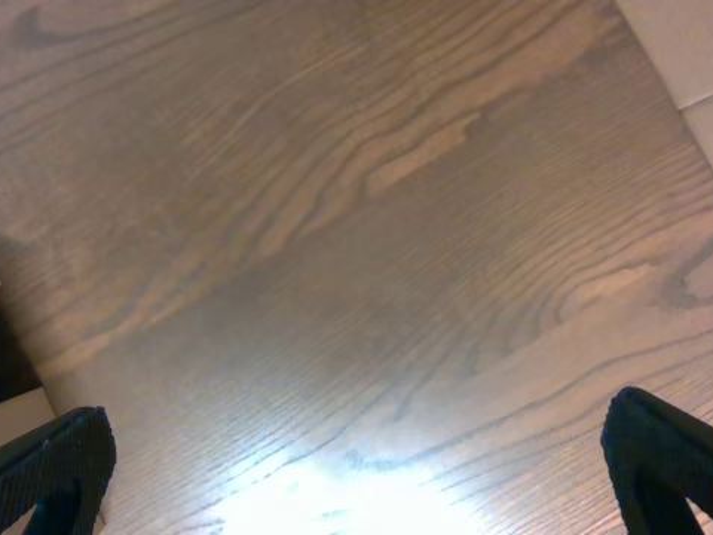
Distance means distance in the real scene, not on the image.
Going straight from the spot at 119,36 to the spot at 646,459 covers 0.469 m.
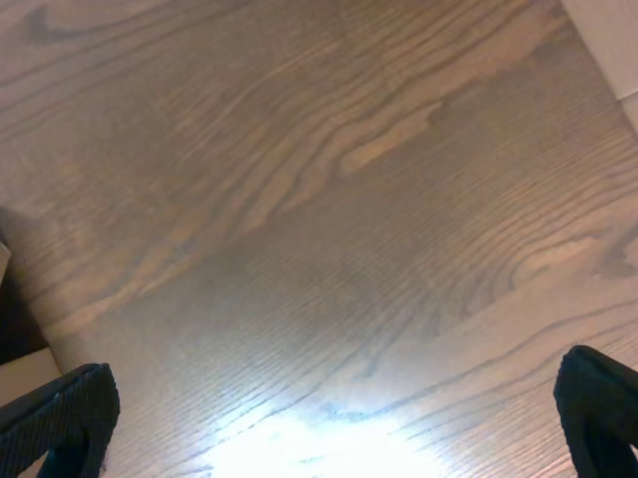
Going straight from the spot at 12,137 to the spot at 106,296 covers 0.177 m.
